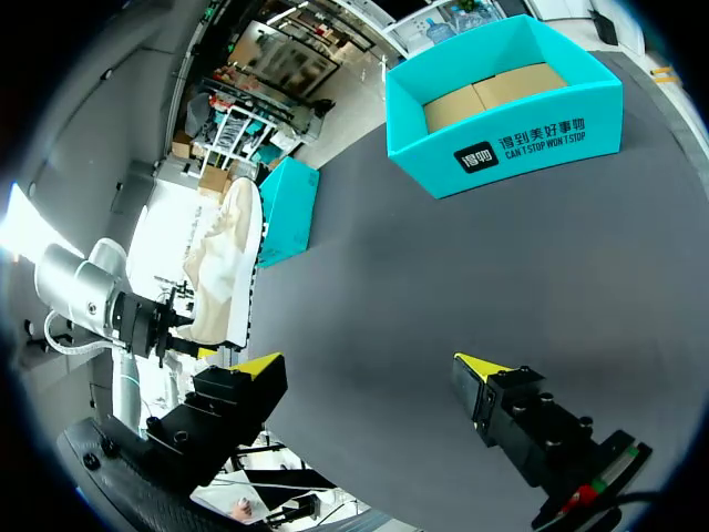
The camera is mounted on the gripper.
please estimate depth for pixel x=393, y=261 0.443 meters, roughly.
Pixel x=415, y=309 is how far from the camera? Depth: 0.386 meters.
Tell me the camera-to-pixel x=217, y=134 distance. Depth: 2.633 meters.
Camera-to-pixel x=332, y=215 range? Maybe 0.632 meters.
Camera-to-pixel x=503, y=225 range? Roughly 0.304 meters.
